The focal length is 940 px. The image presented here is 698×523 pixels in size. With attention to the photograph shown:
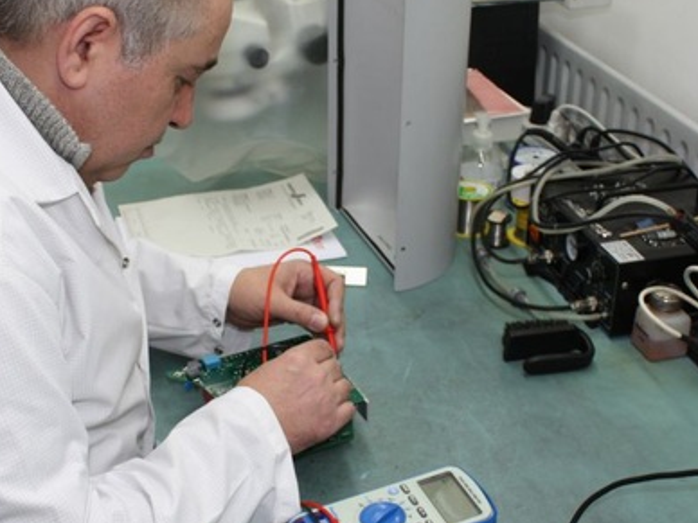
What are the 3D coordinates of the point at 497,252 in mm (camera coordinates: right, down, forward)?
(208, -13, 1338)

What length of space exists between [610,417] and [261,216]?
621 millimetres

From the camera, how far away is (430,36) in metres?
1.14

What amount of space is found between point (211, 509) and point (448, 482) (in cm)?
22

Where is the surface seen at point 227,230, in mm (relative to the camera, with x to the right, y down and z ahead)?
(-180, -45, 1385)

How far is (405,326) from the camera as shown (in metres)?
1.19

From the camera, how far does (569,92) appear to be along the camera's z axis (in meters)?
1.74

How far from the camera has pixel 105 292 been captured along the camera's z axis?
0.87 meters

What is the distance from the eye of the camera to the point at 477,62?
1.68 meters

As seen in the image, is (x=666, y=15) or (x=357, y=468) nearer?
(x=357, y=468)

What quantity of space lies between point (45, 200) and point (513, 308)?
2.11 feet

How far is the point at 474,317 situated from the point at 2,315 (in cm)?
67

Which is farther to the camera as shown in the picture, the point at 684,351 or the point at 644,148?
the point at 644,148

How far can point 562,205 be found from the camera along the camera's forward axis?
125cm

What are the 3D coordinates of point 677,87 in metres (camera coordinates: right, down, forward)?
(0.52, -0.28, 1.51)

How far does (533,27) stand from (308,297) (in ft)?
2.60

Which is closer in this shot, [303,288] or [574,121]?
[303,288]

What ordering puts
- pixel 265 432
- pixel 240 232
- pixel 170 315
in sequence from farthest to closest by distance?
pixel 240 232 > pixel 170 315 > pixel 265 432

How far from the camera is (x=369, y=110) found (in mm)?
1330

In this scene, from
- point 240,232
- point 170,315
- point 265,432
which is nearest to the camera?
point 265,432

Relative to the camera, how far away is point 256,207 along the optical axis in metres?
1.45

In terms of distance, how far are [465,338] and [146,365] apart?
402 millimetres

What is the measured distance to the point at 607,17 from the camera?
5.51ft
